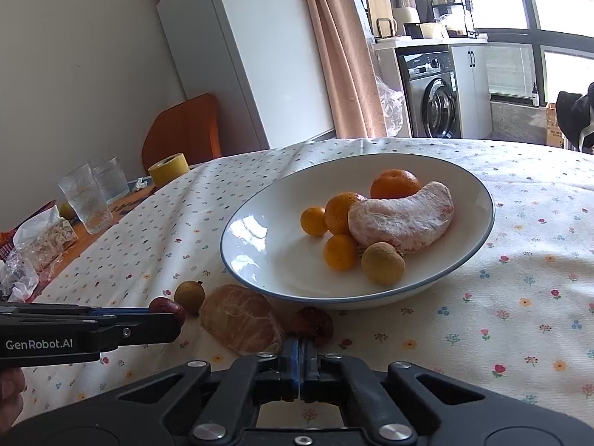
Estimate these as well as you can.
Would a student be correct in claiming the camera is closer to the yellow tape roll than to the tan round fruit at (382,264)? No
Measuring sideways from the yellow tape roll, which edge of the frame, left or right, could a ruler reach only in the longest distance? Right
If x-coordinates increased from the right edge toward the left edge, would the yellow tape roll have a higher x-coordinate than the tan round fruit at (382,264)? Yes
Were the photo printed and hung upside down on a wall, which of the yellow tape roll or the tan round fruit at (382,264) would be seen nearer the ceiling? The tan round fruit
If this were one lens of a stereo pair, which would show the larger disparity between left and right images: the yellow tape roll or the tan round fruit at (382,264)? The tan round fruit
